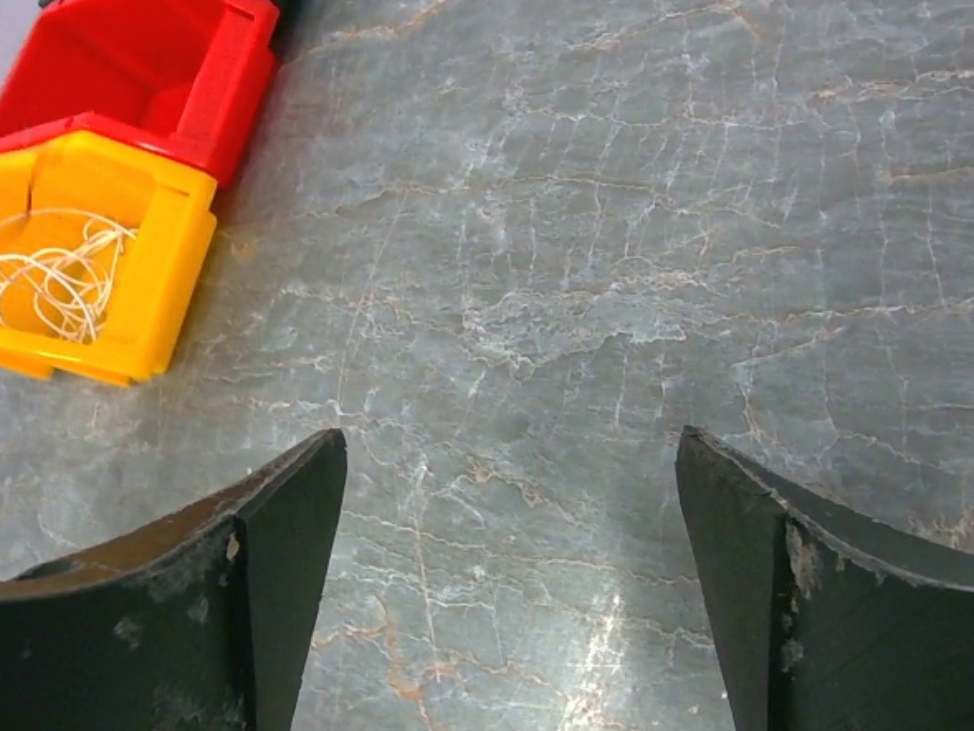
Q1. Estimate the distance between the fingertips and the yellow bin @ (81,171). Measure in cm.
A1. 34.5

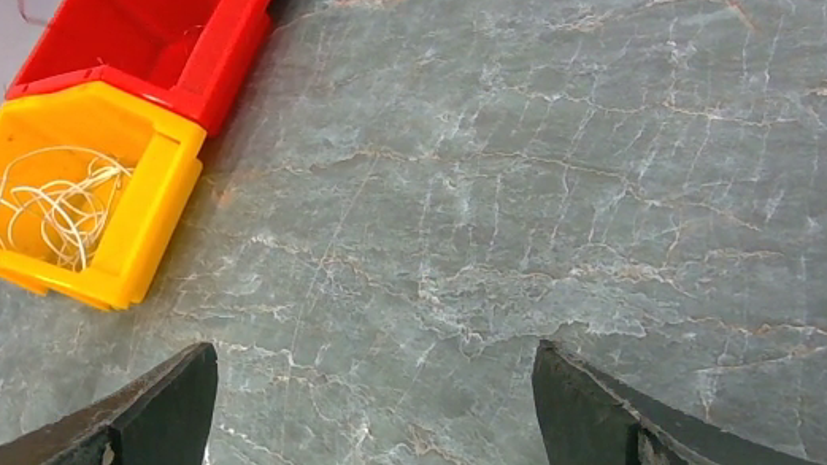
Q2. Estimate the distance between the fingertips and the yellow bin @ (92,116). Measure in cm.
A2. 32.1

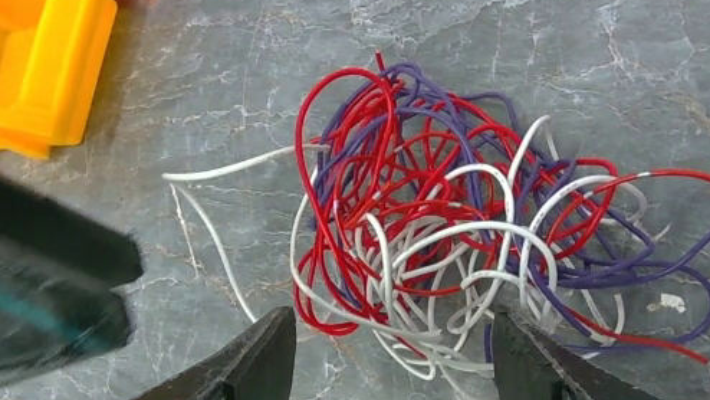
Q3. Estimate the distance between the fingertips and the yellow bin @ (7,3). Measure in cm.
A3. 41.0

